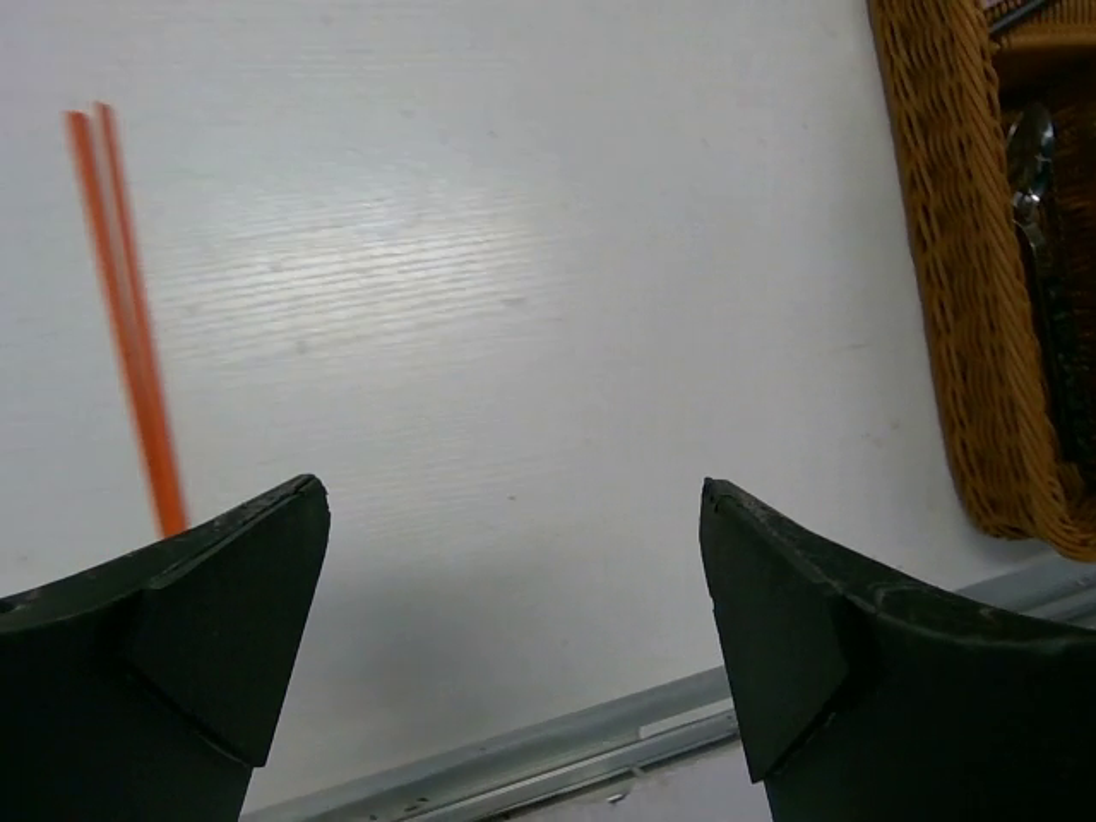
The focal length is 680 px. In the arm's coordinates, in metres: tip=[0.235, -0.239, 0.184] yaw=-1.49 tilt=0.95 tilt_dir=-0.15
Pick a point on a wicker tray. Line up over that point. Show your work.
Wicker tray: pixel (946, 76)
Going straight down, the gripper lands at: (413, 464)
Gap right in the picture ≈ 0.267 m
Gap up in the picture ≈ 0.202 m
Picture right, in the arm's axes = (cos(yaw), sin(yaw)) = (cos(-1.49), sin(-1.49)) = (0.081, -0.997)
Picture up, in the arm's axes = (-sin(yaw), cos(yaw)) = (0.997, 0.081)
Move = gap right × picture right + gap up × picture up = 0.267 × (0.081, -0.997) + 0.202 × (0.997, 0.081) = (0.223, -0.250) m
New position = tip + move = (0.235, -0.239) + (0.223, -0.250) = (0.458, -0.489) m
Length of the move = √(0.223² + (-0.250)²) = 0.335 m
Lined up before the move (within 0.02 m)? 0.335 ≥ 0.02, so no
